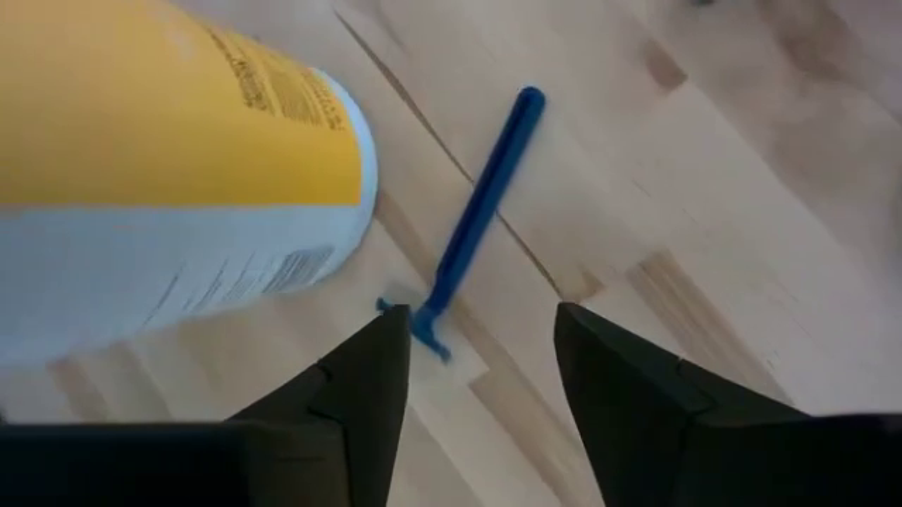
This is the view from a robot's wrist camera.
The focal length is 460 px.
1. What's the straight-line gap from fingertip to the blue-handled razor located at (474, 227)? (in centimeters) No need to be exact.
9 cm
